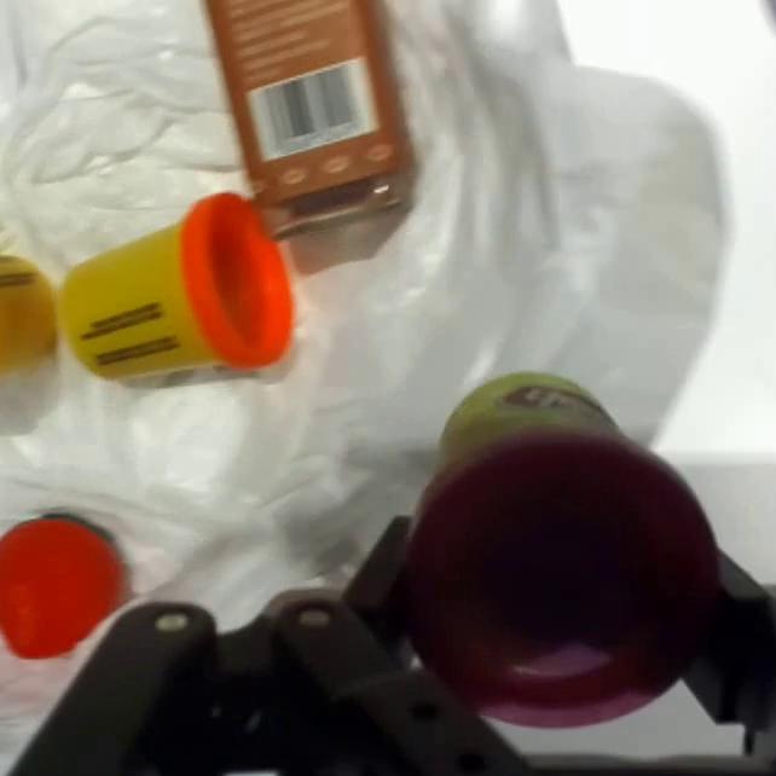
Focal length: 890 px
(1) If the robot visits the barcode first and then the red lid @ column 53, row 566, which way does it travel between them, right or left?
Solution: left
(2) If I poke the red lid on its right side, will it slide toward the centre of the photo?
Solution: no
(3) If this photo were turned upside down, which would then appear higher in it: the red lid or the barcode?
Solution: the red lid
